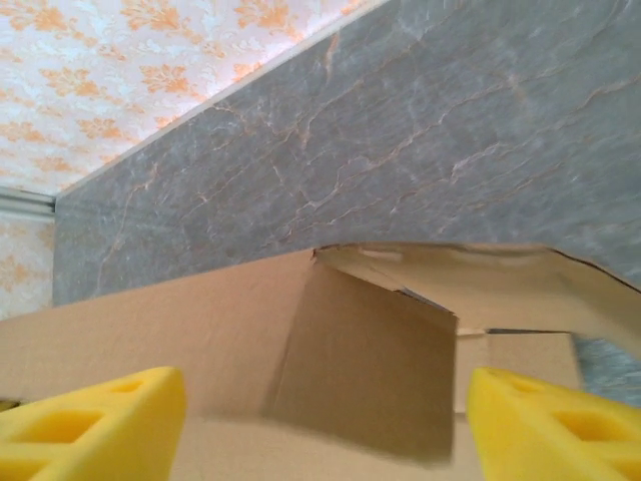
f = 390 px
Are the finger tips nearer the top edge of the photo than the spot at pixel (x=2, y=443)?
yes
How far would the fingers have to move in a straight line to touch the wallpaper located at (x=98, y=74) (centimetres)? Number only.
43.2
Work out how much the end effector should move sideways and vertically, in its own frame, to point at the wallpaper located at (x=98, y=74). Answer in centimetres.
left by 23.2; up by 4.8
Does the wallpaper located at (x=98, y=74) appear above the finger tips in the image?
yes
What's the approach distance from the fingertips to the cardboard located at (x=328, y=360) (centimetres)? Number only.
0.9
